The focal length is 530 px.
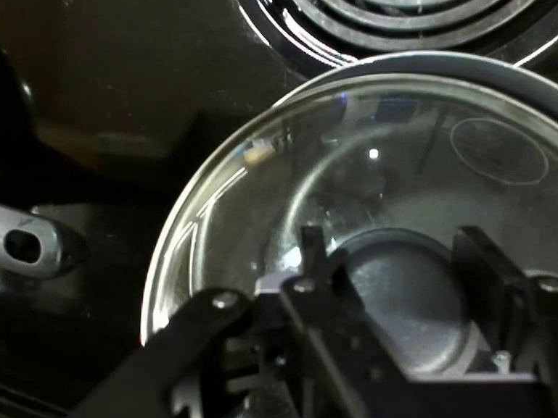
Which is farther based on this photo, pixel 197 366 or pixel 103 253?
pixel 103 253

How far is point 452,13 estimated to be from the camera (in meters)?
0.282

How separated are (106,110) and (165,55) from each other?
58 mm

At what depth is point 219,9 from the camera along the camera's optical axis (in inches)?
13.26

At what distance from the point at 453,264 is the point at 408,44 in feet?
0.541

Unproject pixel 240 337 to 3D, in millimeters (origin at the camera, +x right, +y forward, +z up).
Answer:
(-8, 115, -28)

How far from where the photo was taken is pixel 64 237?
0.849ft

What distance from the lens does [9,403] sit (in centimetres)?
41.6

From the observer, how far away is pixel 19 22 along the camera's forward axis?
386mm

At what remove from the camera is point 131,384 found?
0.303 feet

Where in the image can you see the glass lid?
(397,189)

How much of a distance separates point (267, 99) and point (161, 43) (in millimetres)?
83

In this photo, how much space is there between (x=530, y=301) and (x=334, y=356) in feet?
0.168

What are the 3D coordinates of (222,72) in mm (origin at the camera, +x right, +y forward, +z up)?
(-36, 340, 87)

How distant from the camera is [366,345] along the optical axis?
3.74 inches

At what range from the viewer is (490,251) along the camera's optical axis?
0.478 ft

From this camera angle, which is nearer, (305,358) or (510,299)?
(305,358)

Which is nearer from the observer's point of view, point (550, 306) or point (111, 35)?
point (550, 306)
